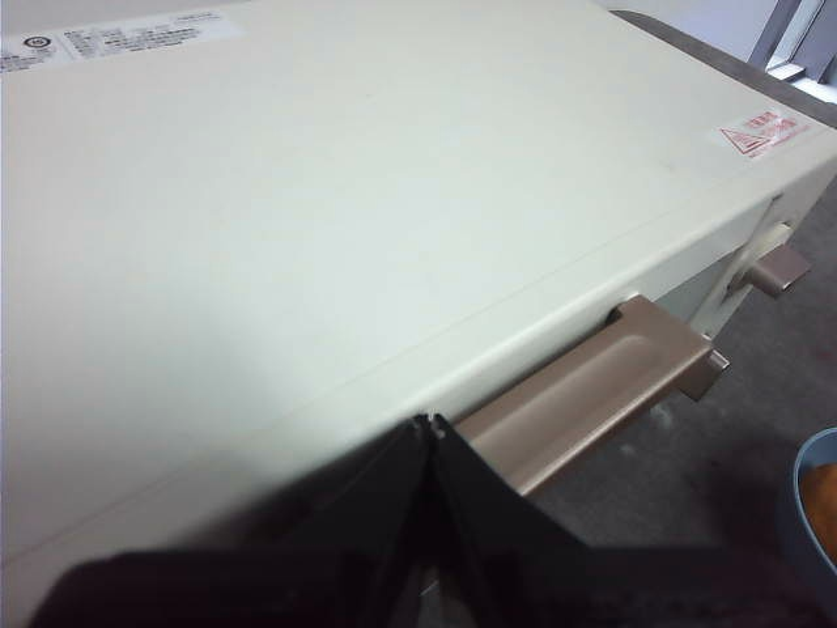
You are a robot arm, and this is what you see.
- EE-frame delta to the oven: Left 3.2 centimetres; up 4.0 centimetres; forward 8.4 centimetres
- the beige handle left or right of hand: Right
- the beige handle approach depth from the gripper tips: 4.0 centimetres
